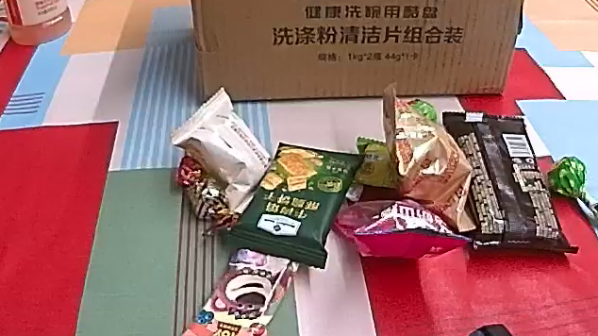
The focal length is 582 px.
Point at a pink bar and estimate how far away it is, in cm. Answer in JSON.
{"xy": [237, 311], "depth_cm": 26.6}
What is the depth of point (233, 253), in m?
0.298
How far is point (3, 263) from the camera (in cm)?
31.4
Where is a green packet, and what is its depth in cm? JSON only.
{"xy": [297, 205], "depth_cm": 30.3}
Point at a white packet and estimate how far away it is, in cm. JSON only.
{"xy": [223, 148], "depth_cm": 32.9}
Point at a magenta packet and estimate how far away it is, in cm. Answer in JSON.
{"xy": [393, 231], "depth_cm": 26.2}
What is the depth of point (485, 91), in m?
0.404
